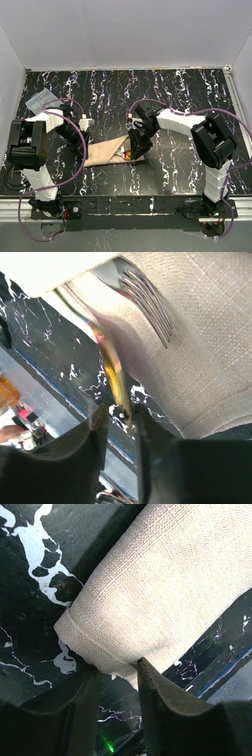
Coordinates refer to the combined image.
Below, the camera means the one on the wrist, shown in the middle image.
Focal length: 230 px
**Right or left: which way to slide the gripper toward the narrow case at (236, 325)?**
right

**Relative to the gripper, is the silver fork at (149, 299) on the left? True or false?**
false

